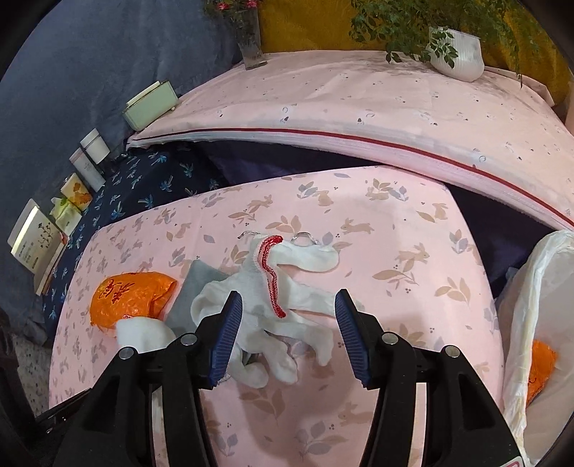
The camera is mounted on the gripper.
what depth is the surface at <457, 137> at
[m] The camera is 0.175 m from the surface at <457, 137>.
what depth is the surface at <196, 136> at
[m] The camera is 0.384 m from the surface at <196, 136>.
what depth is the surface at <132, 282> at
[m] The camera is 0.195 m from the surface at <132, 282>.
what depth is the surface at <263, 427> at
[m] The camera is 0.116 m from the surface at <263, 427>.
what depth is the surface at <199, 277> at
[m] The camera is 0.195 m from the surface at <199, 277>.
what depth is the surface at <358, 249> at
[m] The camera is 0.180 m from the surface at <358, 249>.
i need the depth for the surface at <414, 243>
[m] About 0.167 m.
